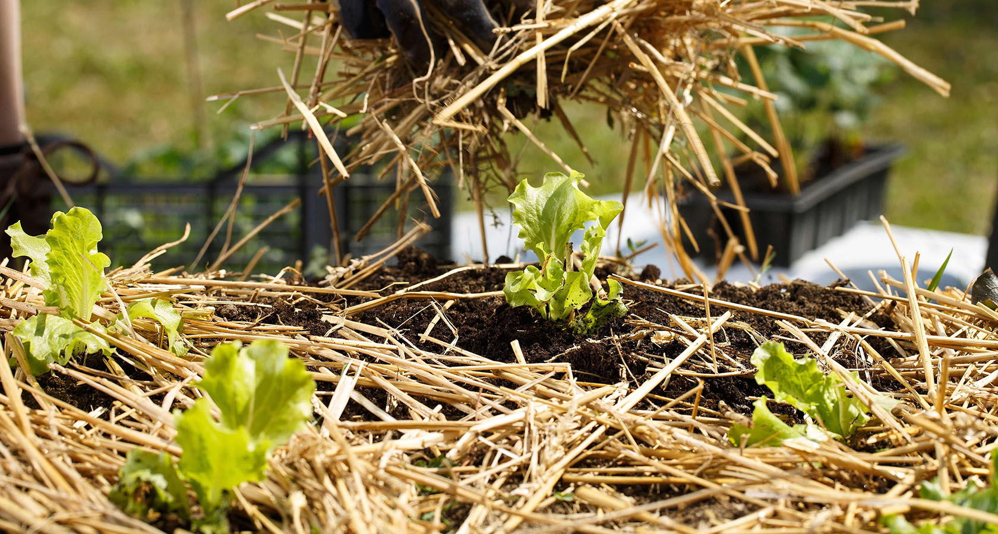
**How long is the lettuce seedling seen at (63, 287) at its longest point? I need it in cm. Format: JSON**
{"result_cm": 10.8}

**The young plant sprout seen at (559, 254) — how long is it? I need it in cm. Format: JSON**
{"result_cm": 11.7}

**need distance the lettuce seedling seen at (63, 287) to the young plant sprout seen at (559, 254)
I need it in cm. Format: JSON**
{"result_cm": 34.3}

